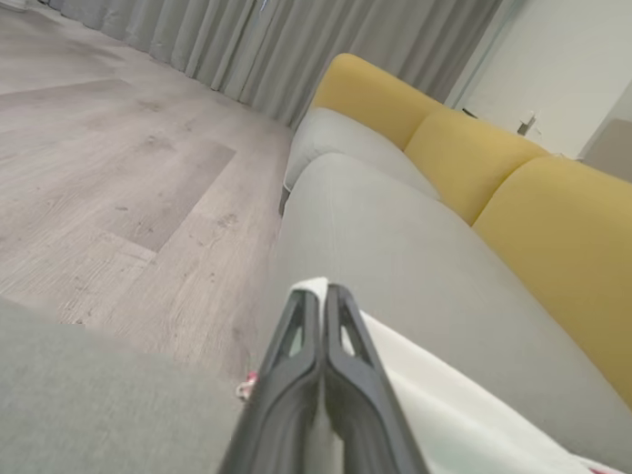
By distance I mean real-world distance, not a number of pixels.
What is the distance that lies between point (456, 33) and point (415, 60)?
0.347m

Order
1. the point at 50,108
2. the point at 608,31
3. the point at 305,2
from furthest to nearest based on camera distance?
the point at 305,2, the point at 608,31, the point at 50,108

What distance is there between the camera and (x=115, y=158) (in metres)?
1.444

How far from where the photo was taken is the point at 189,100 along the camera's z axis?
8.844 ft

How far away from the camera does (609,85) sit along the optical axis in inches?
66.32

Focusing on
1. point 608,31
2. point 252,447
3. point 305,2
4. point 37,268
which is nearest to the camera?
point 252,447

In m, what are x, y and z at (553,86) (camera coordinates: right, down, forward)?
(1.092, -0.691, 2.065)

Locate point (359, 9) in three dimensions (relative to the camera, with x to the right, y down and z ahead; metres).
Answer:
(0.308, -1.612, 3.232)

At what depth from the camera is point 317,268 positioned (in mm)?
655

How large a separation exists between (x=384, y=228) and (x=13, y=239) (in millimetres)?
729

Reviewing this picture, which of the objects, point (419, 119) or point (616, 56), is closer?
point (616, 56)

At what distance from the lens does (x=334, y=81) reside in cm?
262.5

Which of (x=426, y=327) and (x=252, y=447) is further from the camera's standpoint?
(x=426, y=327)

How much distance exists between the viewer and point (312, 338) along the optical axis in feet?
0.282

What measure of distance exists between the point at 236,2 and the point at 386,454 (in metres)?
3.611

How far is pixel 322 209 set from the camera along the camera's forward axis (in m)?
0.929

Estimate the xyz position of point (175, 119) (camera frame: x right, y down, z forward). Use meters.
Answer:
(-0.674, -0.559, 2.157)

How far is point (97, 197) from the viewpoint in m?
1.172

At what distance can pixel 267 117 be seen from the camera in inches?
132.86

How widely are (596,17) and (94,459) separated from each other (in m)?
2.489

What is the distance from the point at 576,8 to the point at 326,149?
5.291ft

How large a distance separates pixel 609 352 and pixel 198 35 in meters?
3.285
